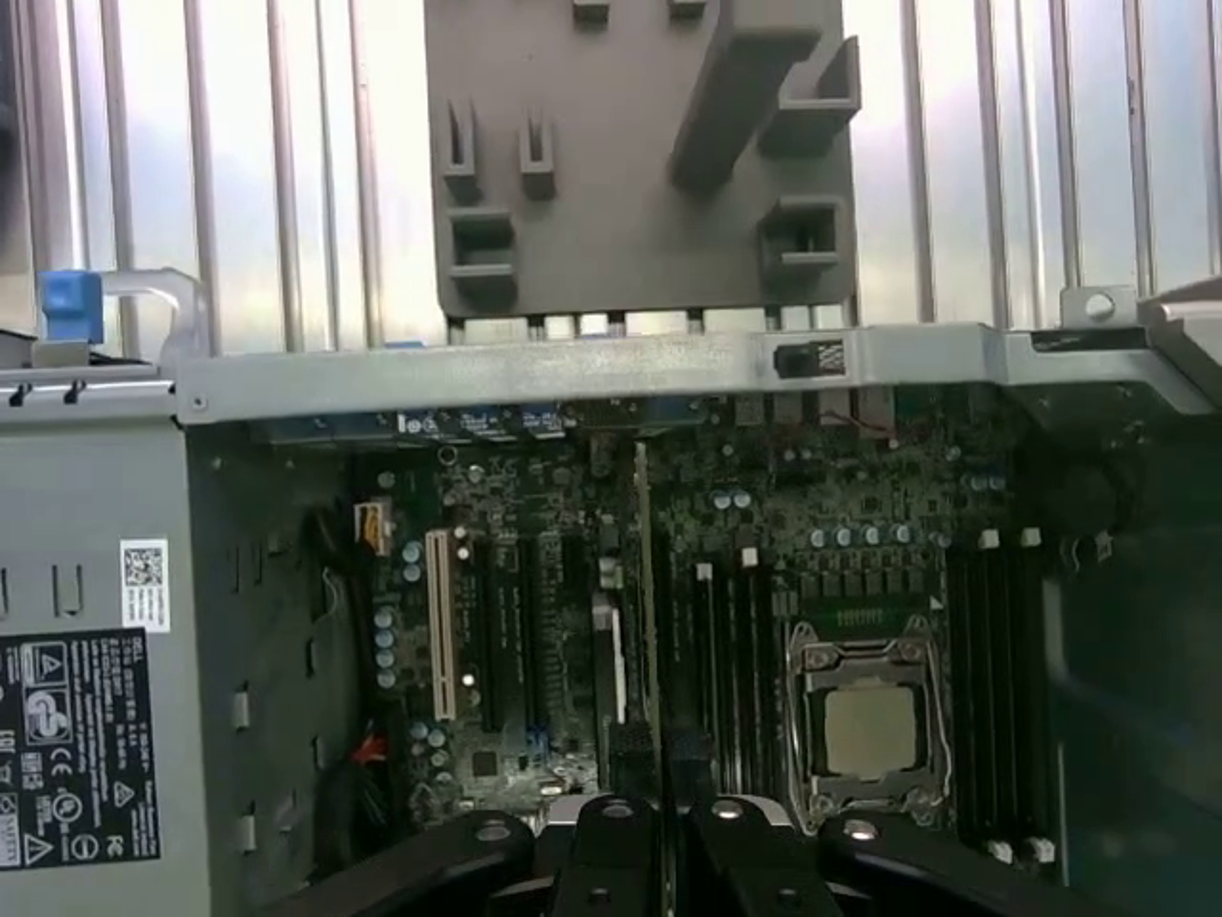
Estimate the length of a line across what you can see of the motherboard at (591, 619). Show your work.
Actual span ≈ 27.3 cm
Edge pixels: (373, 627), (949, 606)
Span in pixels = √((949 - 373)² + (627 - 606)²) = 576 px
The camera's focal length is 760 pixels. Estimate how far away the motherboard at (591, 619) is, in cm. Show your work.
Depth = focal length · actual span / span in pixels = 760 · 27.3 / 576 = 36.0 cm
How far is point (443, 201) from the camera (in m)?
0.366
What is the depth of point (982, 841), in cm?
35.7
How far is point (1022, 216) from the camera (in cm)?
38.5
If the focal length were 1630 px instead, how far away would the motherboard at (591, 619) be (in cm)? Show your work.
Depth = focal length · actual span / span in pixels = 1630 · 27.3 / 576 = 77.3 cm
